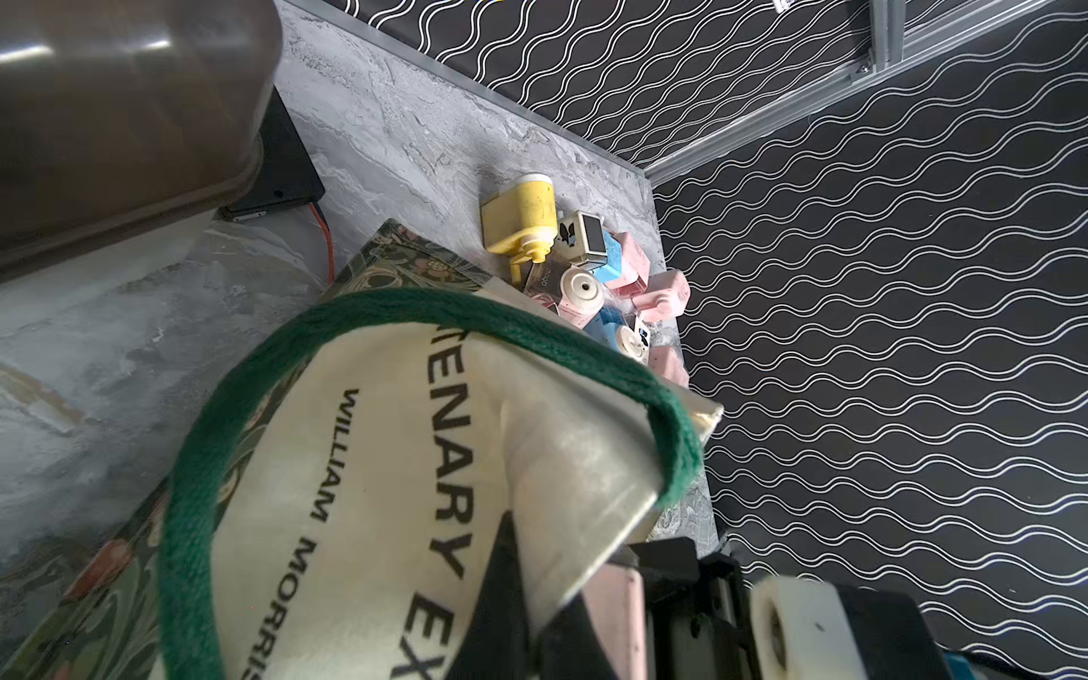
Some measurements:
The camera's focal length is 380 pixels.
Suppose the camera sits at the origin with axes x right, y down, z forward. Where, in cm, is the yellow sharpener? -2.0, -10.7, 40.7
